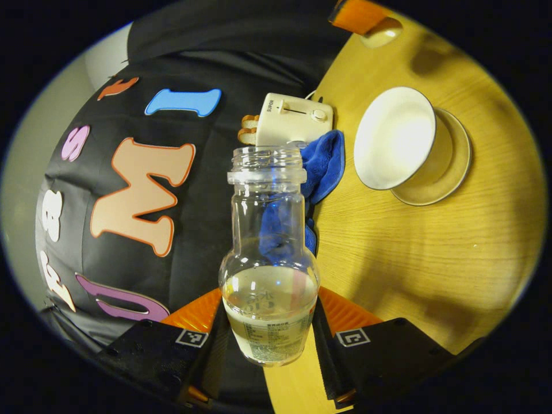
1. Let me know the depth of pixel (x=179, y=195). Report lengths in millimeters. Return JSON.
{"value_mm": 451}
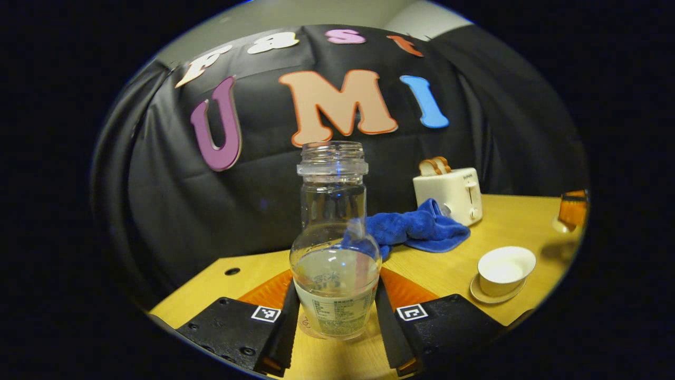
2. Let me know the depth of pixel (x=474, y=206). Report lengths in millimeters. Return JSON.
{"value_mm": 308}
